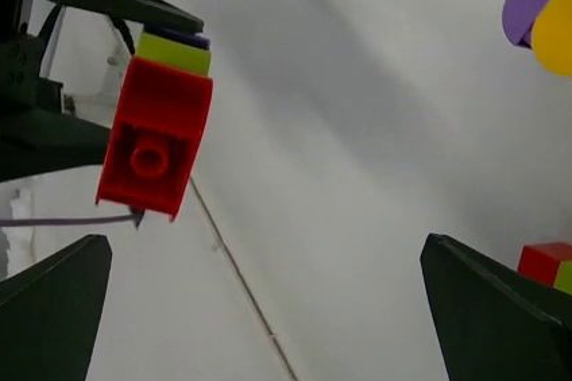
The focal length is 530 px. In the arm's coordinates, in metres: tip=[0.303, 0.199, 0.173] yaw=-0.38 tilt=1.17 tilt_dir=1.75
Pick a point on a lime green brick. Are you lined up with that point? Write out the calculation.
Lime green brick: pixel (159, 50)
Going straight down, the gripper lands at: (556, 217)
Error right in the picture ~ -0.086 m
Error up in the picture ~ 0.075 m
Picture right, in the arm's axes = (cos(yaw), sin(yaw)) = (cos(-0.38), sin(-0.38)) = (0.929, -0.371)
Picture up, in the arm's axes = (-sin(yaw), cos(yaw)) = (0.371, 0.929)
Move = error right * picture right + error up * picture up = -0.086 * (0.929, -0.371) + 0.075 * (0.371, 0.929) = (-0.052, 0.102) m
Goal = tip + move = (0.303, 0.199) + (-0.052, 0.102) = (0.251, 0.301) m
Distance to move = sqrt((-0.052)**2 + 0.102**2) = 0.114 m
Lined up (within 0.02 m)? 0.114 >= 0.02, so no
